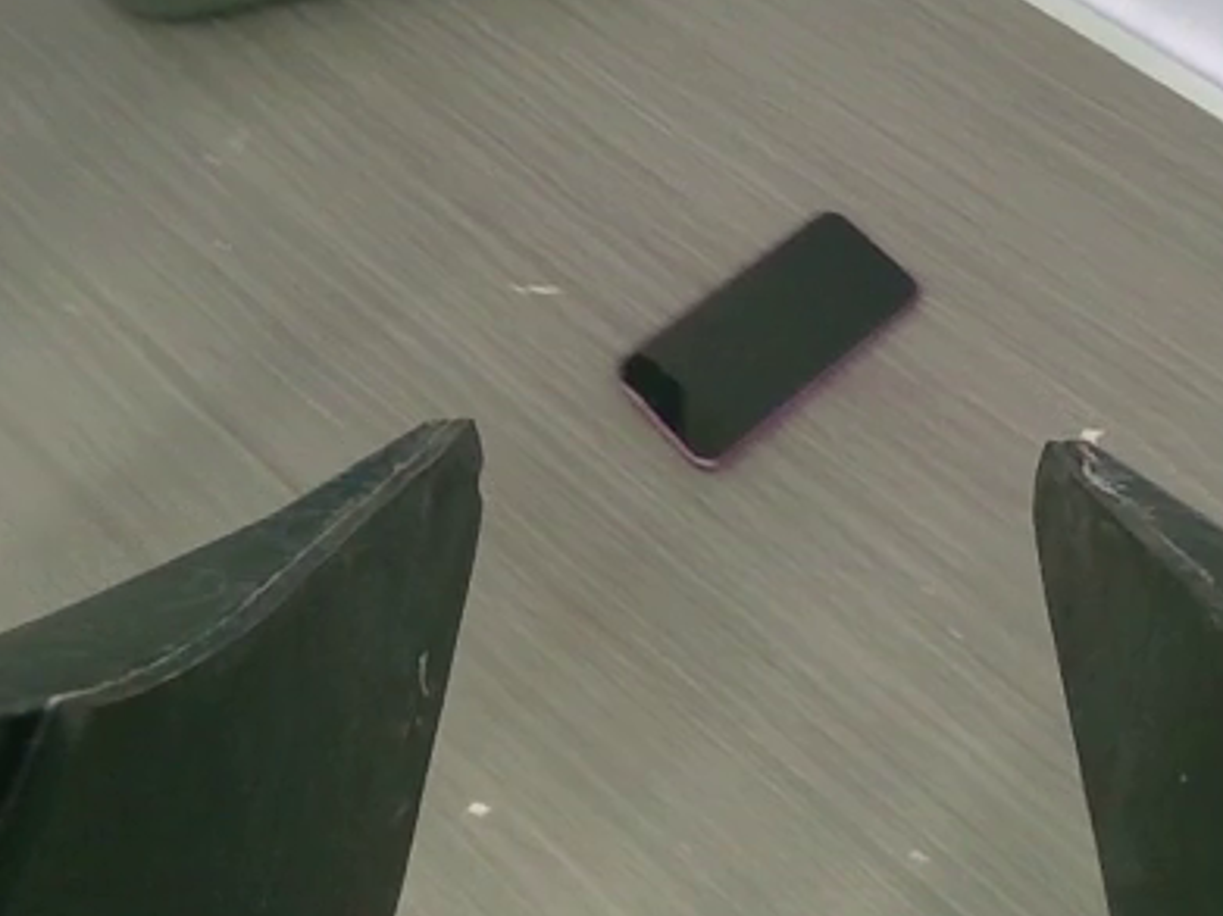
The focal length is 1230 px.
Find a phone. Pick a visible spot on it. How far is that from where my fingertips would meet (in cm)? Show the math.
Where the fingertips would meet: at (750, 465), depth ≈ 14.9 cm
Phone: at (786, 320), depth ≈ 58.8 cm
Forward = object depth − fingertip depth = 58.8 − 14.9 = 43.9 cm
Right of the fingertips ≈ 0.9 cm
Down from the fingertips ≈ -1.7 cm
Distance = √(forward² + right² + down²) = √(43.9² + 0.9² + (-1.7)²) = 43.9 cm
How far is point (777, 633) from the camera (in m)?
0.52
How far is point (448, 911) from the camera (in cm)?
45.6
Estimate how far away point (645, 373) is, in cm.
57.0
